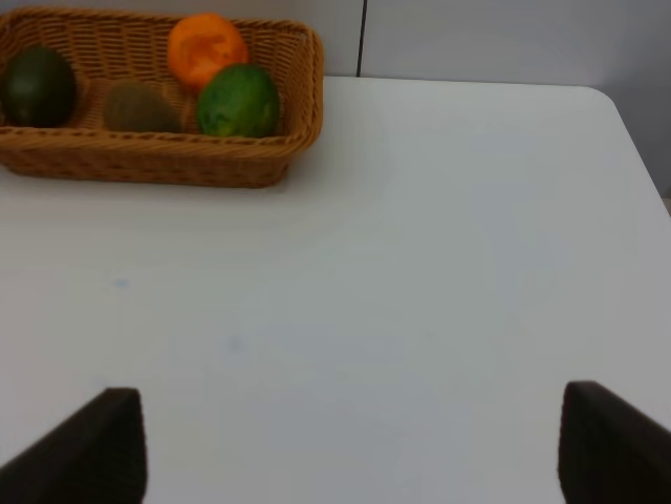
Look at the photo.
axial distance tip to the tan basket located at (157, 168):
40.5 centimeters.
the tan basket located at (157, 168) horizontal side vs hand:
Left.
